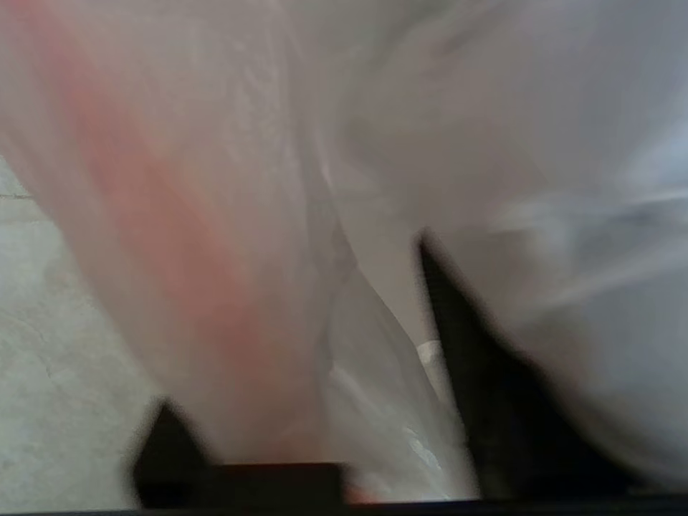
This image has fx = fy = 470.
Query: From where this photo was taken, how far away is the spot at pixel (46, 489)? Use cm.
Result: About 44.7cm
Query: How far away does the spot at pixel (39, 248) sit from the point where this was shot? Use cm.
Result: About 32.4cm
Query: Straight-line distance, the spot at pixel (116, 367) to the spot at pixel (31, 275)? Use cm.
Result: About 10.6cm
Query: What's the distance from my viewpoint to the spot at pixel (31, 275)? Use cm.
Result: About 33.2cm
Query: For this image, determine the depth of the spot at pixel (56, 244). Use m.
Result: About 0.324m
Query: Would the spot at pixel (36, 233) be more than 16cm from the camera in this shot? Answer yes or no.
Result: Yes
